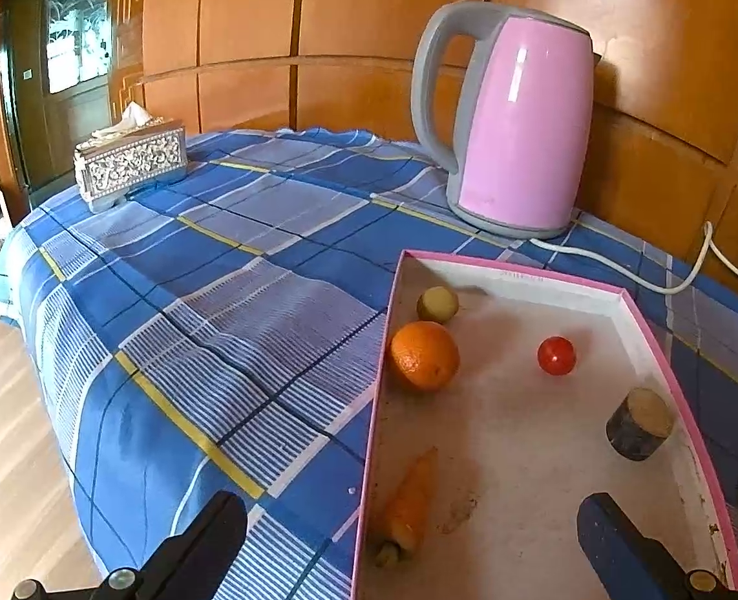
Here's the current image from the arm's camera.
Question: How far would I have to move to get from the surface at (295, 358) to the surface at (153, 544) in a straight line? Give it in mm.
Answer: 145 millimeters

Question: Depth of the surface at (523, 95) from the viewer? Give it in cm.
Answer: 31.6 centimeters

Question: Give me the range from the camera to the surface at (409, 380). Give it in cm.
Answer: 20.1 centimeters

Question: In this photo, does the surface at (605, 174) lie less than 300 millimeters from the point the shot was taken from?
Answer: no

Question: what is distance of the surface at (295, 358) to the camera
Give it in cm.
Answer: 23.9 centimeters

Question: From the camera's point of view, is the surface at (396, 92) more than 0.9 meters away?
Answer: no

